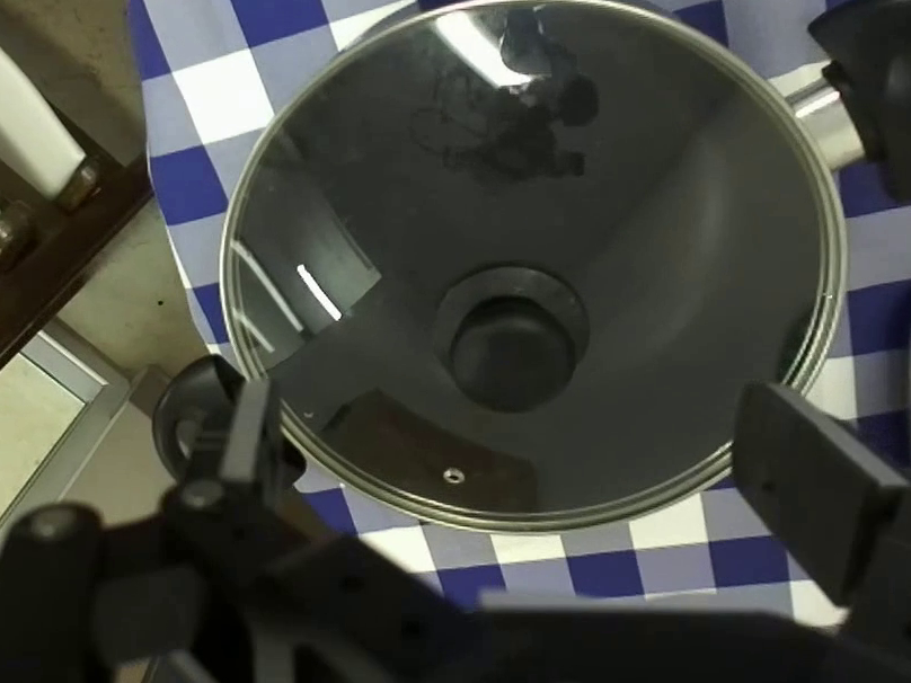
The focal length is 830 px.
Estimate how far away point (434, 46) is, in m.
0.307
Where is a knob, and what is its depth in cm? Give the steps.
Location: (512, 355)
Edge pixels: (466, 322), (556, 395)
Size in the image = √((556 - 466)² + (395 - 322)²) = 116 px
Physical size ≈ 4.4 cm
Depth = focal length · physical size / size in the image = 830 · 4.4 / 116 = 31.5 cm
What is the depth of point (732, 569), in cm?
50.8
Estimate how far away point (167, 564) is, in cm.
11.1
